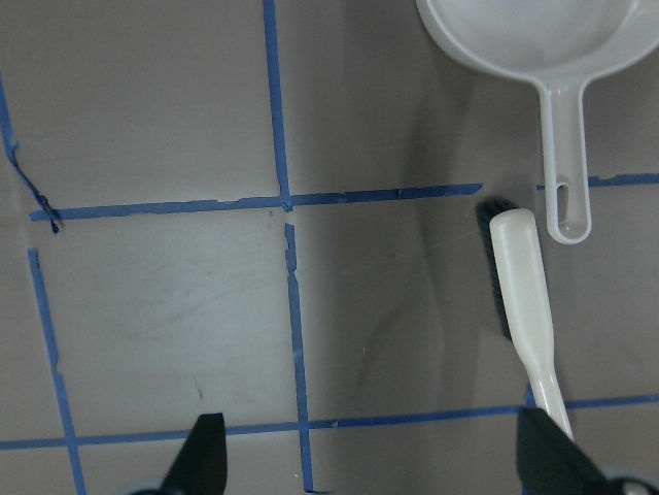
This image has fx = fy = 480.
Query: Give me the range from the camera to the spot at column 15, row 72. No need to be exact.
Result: 16 inches
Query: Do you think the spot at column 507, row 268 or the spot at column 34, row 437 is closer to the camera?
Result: The spot at column 507, row 268
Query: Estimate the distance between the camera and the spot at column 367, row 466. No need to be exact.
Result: 20 inches
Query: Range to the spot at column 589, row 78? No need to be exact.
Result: 15 inches
